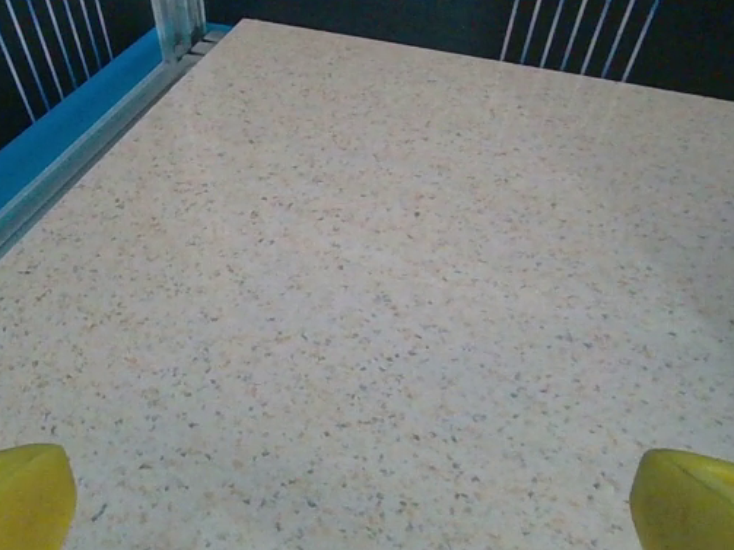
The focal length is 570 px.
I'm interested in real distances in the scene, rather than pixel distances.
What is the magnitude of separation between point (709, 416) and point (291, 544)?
0.681 ft

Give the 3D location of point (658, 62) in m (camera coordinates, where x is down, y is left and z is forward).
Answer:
(-0.187, -0.255, 0.502)

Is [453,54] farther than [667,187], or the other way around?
[453,54]

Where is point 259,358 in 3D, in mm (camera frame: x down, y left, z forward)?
(41, 54, 282)

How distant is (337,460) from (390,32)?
426 mm

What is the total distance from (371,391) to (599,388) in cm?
11.4

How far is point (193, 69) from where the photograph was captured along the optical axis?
0.479m

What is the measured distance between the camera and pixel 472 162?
1.356 ft

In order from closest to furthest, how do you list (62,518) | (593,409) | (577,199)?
(62,518) < (593,409) < (577,199)

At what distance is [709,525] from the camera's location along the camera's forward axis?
7.7 cm

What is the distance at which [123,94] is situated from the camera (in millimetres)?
506

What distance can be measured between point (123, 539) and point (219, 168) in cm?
24.3

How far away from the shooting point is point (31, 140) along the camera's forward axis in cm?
41.6

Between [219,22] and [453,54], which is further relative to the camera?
[219,22]

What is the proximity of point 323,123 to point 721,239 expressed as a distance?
28.6 cm

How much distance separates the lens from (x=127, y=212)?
0.347 meters

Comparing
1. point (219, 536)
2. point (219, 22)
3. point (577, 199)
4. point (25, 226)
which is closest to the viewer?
point (219, 536)

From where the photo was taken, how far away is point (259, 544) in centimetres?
22.1

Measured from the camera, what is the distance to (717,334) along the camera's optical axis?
1.041 ft

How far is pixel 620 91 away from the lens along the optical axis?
50.6cm

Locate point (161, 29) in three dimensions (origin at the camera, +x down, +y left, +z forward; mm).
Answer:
(-241, 202, 544)

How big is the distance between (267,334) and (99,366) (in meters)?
0.083

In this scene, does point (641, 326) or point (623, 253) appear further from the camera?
point (623, 253)
